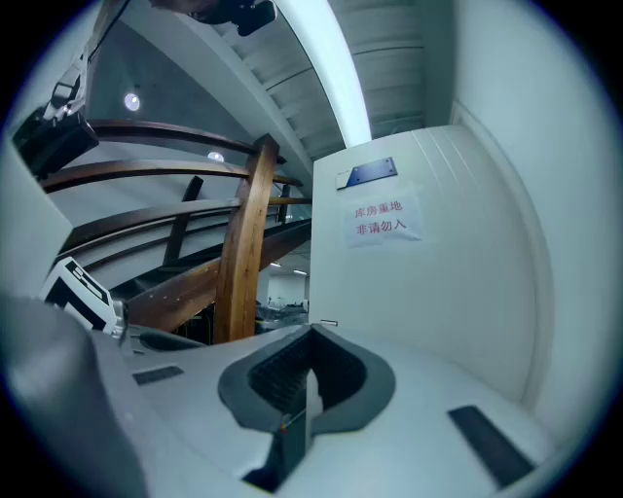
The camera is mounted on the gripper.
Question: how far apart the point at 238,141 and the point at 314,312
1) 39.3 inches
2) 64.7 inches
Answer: 1)

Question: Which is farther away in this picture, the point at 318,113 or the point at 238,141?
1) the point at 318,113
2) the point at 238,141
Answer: 1)

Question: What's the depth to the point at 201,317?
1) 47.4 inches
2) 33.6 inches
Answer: 2)

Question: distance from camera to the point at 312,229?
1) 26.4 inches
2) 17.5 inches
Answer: 1)

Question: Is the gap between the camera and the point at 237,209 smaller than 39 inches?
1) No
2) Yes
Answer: 2)

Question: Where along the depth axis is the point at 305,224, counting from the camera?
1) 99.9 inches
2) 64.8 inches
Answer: 2)

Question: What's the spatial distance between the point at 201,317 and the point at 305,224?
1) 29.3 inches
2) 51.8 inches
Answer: 2)

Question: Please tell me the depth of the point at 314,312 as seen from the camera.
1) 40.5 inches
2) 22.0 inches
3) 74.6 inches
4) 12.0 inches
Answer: 2)

